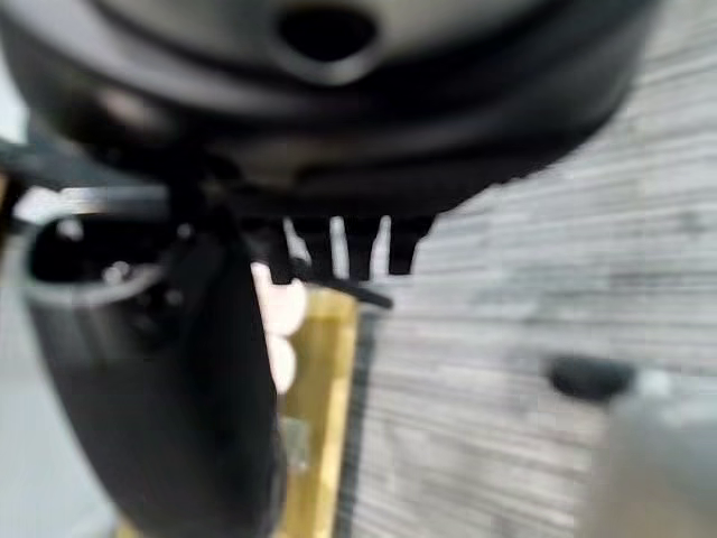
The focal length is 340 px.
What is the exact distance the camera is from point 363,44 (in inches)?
1.74

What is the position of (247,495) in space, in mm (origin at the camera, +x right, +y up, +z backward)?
(-27, -54, -86)

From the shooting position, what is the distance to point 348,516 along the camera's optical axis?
0.662 meters

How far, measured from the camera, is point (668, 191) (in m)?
0.477

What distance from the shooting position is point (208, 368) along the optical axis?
0.219 ft

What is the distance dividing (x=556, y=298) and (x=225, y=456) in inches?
23.13

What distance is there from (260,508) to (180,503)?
0.078ft

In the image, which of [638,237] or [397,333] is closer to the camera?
[638,237]

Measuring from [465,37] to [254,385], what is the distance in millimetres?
78

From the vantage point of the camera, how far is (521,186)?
611 millimetres

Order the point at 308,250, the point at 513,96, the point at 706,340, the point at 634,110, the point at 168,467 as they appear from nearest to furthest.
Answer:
the point at 513,96 → the point at 168,467 → the point at 308,250 → the point at 706,340 → the point at 634,110

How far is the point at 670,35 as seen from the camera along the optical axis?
1.648ft

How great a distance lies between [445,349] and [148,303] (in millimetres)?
646

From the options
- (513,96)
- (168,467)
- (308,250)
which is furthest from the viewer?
(308,250)

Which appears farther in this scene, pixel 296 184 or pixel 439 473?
pixel 439 473

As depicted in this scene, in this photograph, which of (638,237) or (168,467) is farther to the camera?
(638,237)

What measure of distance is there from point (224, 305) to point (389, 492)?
0.739 metres

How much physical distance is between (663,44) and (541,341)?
0.497 m

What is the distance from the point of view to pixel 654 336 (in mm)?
462

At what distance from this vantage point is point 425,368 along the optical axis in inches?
26.58

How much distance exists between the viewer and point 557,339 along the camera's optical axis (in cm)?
53.7

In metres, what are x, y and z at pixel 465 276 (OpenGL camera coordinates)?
(0.212, 0.009, -0.651)

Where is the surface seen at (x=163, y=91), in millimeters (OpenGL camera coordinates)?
(-26, 26, -46)
